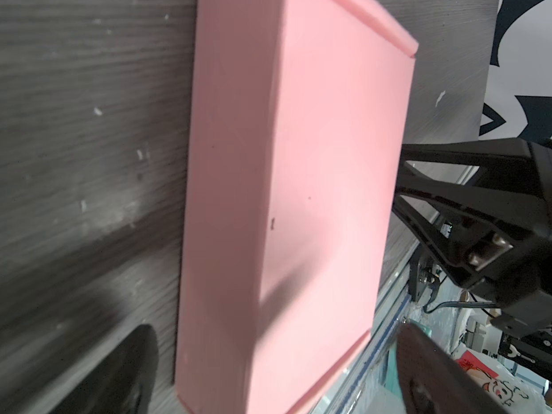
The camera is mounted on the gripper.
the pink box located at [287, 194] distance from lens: 9.3 cm
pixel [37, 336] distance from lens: 8.6 cm
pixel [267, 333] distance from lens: 10.1 cm
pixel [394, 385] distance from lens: 37.0 cm
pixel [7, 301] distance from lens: 7.8 cm
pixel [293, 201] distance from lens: 9.6 cm
